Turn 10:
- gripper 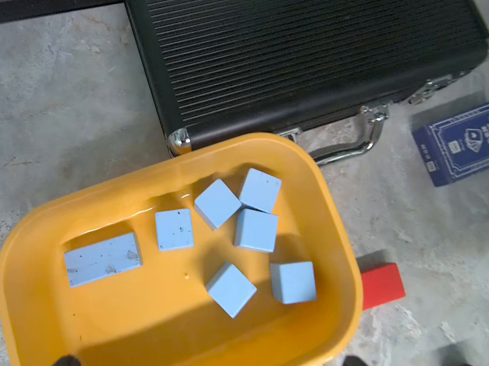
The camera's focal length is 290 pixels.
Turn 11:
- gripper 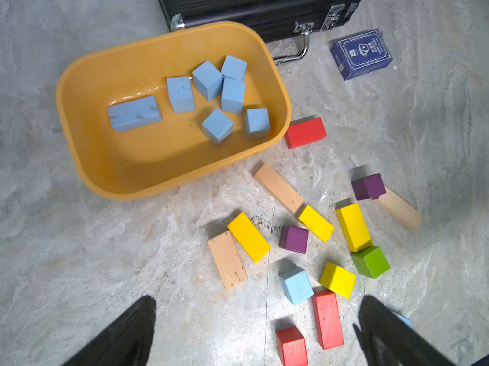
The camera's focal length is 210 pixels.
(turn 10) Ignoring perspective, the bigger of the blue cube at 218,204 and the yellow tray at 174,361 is the yellow tray.
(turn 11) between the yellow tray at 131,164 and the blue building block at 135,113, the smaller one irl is the blue building block.
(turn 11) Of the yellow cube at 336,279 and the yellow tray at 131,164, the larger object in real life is the yellow tray.
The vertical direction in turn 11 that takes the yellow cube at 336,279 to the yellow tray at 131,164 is up.
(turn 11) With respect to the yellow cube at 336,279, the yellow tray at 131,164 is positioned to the left in the frame.
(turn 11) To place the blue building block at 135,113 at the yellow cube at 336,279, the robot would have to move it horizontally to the right in the image.
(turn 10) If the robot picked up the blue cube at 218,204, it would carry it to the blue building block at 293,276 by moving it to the right in the frame.
